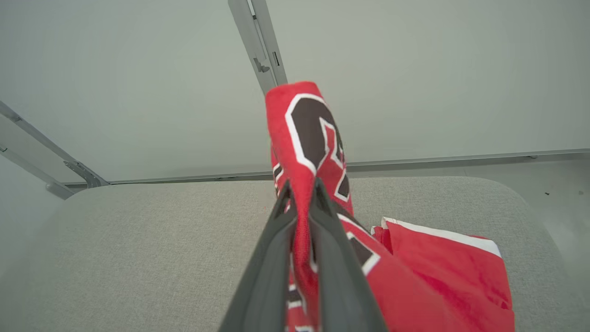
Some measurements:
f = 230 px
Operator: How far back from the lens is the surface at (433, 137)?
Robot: 67.0 cm
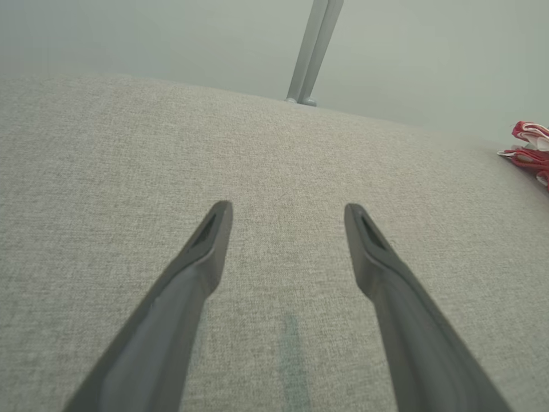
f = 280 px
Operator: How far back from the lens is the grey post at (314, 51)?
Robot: 59.9 cm
